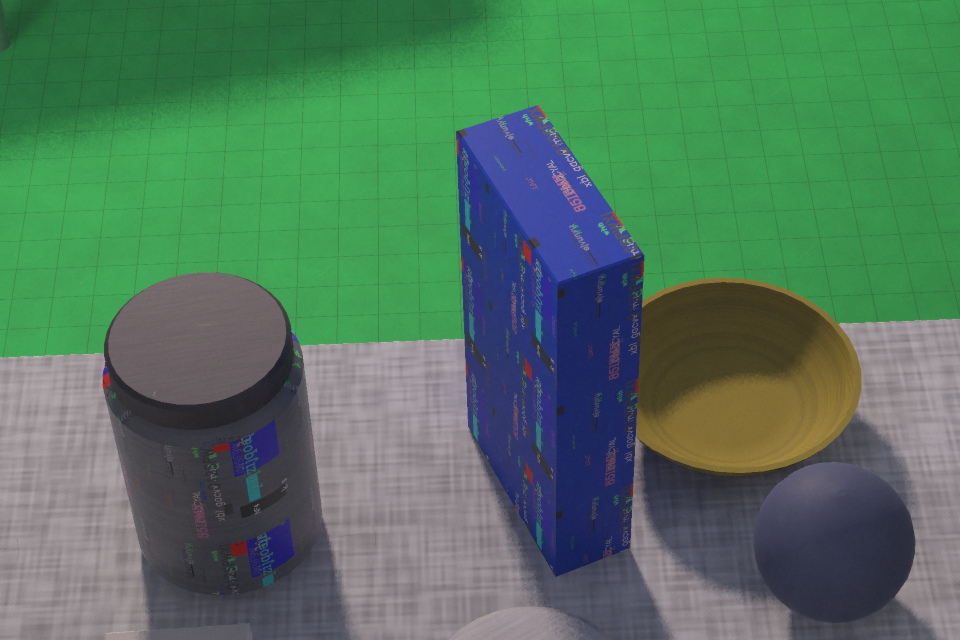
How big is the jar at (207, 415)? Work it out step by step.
Physical size ≈ 14.1 cm
Opposite edges: (190, 274), (230, 594)
Size in pixels = √((230 − 190)² + (594 − 274)²) = 322 px
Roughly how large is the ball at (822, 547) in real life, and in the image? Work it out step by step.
Physical size ≈ 6.5 cm
Opposite edges: (762, 578), (905, 506)
Size in pixels = √((905 − 762)² + (578 − 506)²) = 160 px
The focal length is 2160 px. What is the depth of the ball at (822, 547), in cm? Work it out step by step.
Distance = focal length × physical size / size in pixels = 2160 × 6.5 / 160 = 87.8 cm
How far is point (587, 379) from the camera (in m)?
0.845
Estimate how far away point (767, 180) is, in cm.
203.0
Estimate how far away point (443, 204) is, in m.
2.018
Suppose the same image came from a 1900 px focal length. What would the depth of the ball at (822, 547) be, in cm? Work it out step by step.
Distance = focal length × physical size / size in pixels = 1900 × 6.5 / 160 = 77.2 cm
